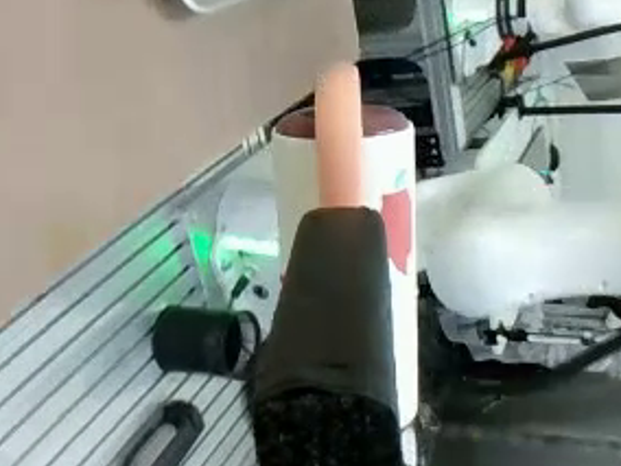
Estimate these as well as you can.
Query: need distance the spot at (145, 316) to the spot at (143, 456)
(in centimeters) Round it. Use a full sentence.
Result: The distance of the spot at (145, 316) from the spot at (143, 456) is about 16 cm.
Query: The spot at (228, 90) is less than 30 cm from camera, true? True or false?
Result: false
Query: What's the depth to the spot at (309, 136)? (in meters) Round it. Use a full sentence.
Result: In this image, the depth of the spot at (309, 136) is roughly 0.21 m.
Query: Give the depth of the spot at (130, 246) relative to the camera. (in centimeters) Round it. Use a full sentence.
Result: The distance between the lens and the spot at (130, 246) is 86 cm.
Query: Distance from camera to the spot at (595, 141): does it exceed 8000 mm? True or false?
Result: false
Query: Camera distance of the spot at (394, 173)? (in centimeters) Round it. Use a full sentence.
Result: The camera sees the spot at (394, 173) at a depth of 22 cm.
